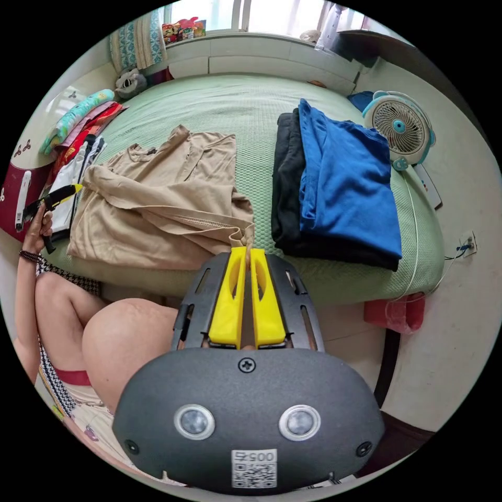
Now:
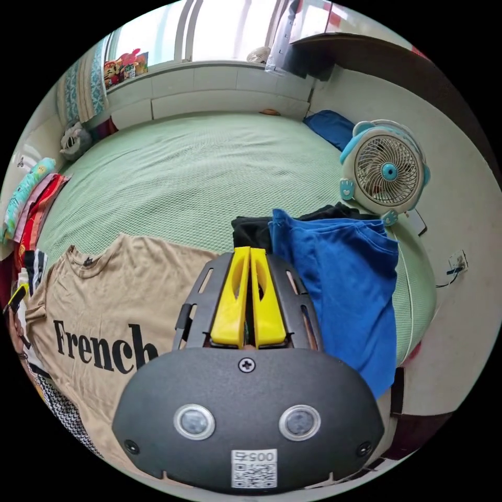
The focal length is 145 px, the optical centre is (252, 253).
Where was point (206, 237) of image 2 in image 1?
[257, 125]
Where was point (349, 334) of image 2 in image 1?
[347, 161]
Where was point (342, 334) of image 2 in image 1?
[342, 156]
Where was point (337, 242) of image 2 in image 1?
[341, 128]
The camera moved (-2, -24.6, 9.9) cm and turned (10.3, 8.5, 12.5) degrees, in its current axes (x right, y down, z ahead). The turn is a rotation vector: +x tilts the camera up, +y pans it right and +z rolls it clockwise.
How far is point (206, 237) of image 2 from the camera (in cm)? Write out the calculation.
Same point in image 1: (257, 125)
Lens distortion: too large to triangulate
Estimated depth ≈ 25.6 cm
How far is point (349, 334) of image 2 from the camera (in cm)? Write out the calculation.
Same point in image 1: (347, 161)
Lens distortion: too large to triangulate
Estimated depth ≈ 13.7 cm
